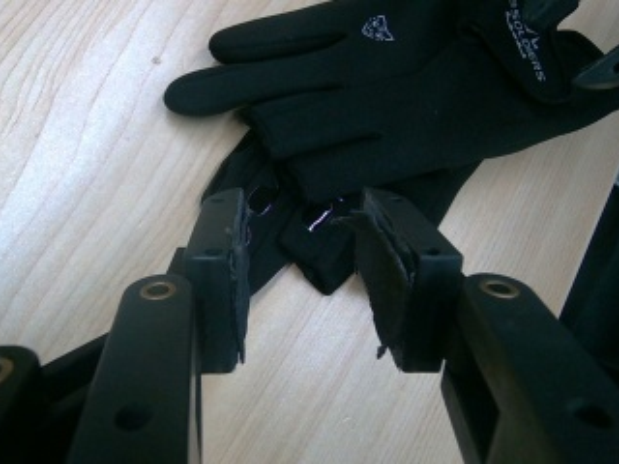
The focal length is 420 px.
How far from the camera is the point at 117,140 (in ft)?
0.583

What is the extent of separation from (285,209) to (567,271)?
0.156m

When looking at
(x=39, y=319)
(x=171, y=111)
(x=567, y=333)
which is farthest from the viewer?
(x=171, y=111)

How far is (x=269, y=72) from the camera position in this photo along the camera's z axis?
7.33 inches

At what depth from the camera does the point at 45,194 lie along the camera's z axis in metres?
0.165

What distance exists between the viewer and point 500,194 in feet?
0.746

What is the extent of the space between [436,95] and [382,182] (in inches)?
2.17

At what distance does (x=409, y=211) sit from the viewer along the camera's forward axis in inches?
3.94

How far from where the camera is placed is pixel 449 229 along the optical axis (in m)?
0.214

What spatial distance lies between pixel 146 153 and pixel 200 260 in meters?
0.120

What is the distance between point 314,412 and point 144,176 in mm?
125

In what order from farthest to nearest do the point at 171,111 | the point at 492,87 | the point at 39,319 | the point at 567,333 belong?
1. the point at 492,87
2. the point at 171,111
3. the point at 39,319
4. the point at 567,333

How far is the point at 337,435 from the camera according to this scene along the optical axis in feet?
0.583

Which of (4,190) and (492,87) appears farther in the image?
(492,87)

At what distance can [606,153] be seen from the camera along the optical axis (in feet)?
0.834

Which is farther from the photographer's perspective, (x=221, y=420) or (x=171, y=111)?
(x=171, y=111)

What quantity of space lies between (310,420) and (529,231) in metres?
0.148

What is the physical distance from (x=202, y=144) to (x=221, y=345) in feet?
0.411

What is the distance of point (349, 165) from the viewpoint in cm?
18.4

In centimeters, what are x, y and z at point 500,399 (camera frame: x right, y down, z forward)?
(2.7, 2.4, 6.2)

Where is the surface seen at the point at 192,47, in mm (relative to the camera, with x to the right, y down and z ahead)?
(-56, -89, 197)

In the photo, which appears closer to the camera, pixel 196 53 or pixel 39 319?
pixel 39 319

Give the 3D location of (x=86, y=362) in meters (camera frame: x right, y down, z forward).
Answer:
(-0.038, 0.022, 0.068)
